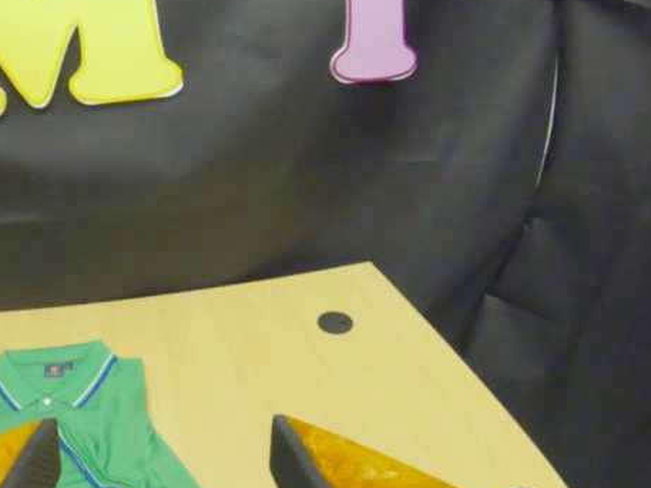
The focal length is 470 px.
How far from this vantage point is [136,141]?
0.568m

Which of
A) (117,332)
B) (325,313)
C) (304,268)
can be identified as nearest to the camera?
(117,332)

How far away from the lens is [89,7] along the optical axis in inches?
18.02

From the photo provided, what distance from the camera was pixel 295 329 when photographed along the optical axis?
26.73 inches

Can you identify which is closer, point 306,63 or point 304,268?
point 306,63

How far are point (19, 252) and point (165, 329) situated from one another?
262 mm

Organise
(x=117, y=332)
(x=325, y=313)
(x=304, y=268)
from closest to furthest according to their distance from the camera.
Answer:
(x=117, y=332) < (x=325, y=313) < (x=304, y=268)

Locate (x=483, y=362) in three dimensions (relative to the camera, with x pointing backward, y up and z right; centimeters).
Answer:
(-108.7, -32.6, 42.4)

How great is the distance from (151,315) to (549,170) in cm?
85.0

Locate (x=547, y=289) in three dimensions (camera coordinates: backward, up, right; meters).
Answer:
(-0.941, -0.113, 0.515)

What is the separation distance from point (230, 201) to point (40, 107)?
12.50 inches

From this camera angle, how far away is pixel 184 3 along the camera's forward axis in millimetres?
511

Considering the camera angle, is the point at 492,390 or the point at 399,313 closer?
the point at 399,313

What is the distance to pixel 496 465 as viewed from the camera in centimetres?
46.5

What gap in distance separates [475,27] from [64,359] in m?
0.906

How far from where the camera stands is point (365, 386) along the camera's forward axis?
0.583 metres

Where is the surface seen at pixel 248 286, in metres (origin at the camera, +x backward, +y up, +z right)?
(-0.768, -0.082, -0.129)

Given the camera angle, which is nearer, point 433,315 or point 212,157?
point 212,157

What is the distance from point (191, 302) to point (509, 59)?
77.4cm

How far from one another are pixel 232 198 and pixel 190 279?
174 millimetres

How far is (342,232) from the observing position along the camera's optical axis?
31.42 inches

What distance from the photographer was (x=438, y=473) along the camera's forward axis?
0.457 meters

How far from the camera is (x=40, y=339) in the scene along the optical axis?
0.566 metres
